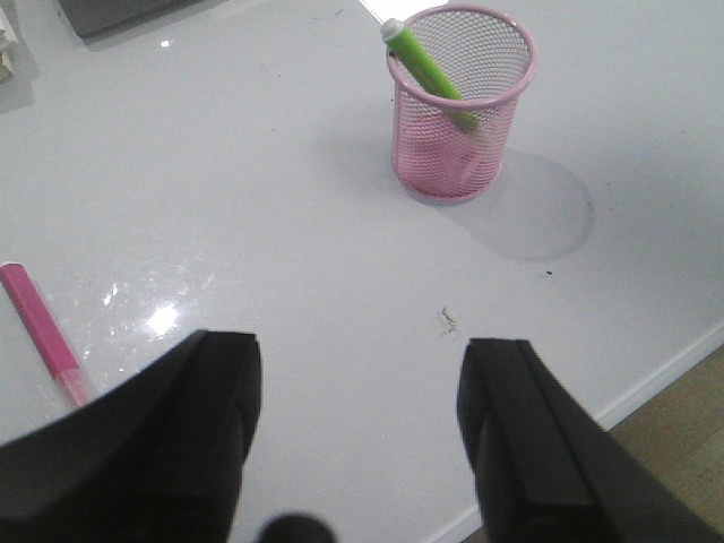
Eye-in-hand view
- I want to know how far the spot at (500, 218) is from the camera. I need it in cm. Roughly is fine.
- 39 centimeters
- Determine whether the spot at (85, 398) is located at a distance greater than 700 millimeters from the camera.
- no
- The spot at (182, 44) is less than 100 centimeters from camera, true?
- yes
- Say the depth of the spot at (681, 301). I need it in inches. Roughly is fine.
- 14 inches
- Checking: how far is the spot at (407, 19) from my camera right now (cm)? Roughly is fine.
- 35 centimeters
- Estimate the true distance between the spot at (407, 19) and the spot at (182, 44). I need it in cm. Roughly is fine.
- 24 centimeters
